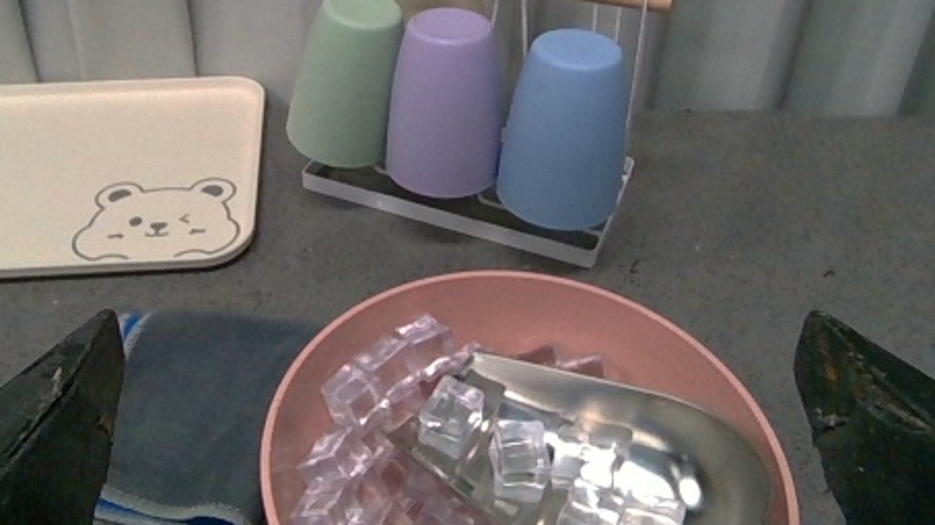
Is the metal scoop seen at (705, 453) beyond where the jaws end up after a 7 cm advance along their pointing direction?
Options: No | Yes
Yes
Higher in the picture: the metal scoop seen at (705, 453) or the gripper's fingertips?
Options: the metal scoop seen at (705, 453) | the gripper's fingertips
the gripper's fingertips
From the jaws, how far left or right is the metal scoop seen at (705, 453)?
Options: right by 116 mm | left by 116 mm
right by 116 mm
